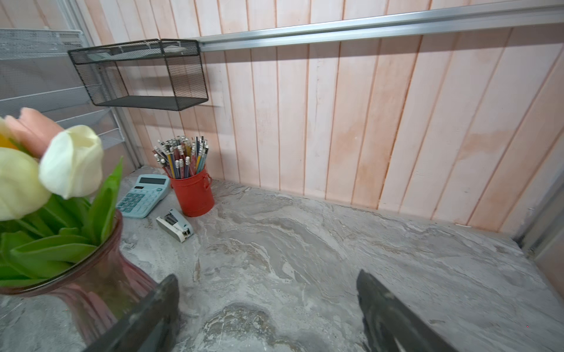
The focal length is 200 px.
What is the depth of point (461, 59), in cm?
33.8
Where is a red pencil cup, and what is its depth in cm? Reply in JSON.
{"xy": [192, 188], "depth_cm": 49.5}
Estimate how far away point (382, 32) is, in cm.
34.4
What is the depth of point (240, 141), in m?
0.613
